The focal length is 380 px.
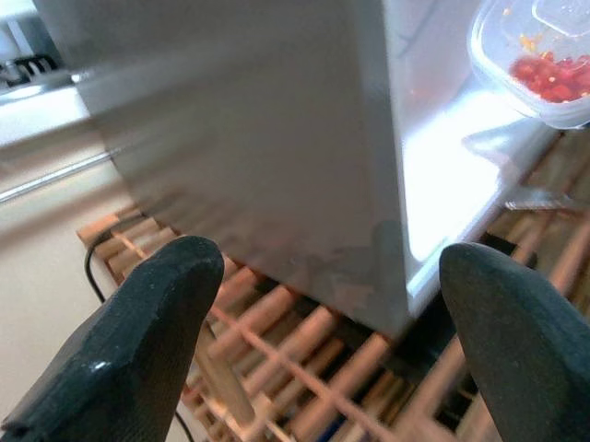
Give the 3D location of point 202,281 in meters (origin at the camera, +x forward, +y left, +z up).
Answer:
(0.085, 0.022, -0.014)

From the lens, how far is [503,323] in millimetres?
72

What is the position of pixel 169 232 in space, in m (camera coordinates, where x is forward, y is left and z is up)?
(0.475, 0.165, -0.013)

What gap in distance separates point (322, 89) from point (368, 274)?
0.12m

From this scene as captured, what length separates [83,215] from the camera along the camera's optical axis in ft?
1.65

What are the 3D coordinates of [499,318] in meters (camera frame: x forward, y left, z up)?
(0.074, -0.039, -0.019)

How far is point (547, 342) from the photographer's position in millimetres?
60

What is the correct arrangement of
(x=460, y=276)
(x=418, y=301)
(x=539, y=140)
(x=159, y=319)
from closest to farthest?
1. (x=159, y=319)
2. (x=460, y=276)
3. (x=418, y=301)
4. (x=539, y=140)

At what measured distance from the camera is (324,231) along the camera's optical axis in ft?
0.81

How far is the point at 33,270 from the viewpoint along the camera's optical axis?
0.48 meters

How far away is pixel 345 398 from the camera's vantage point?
0.23 metres

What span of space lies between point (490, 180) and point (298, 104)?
0.680ft

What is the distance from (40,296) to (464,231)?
0.52m

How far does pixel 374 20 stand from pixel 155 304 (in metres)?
0.15

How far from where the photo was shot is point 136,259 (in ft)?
1.44

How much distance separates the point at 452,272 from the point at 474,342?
0.69 inches

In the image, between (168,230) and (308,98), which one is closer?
(308,98)

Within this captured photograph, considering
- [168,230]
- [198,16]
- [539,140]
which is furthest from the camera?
[168,230]

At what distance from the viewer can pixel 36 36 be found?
2.273 feet

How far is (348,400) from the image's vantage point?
22.7 centimetres

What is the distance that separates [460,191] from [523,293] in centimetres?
25.8

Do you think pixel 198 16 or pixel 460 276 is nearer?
pixel 460 276

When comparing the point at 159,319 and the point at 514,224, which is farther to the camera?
the point at 514,224
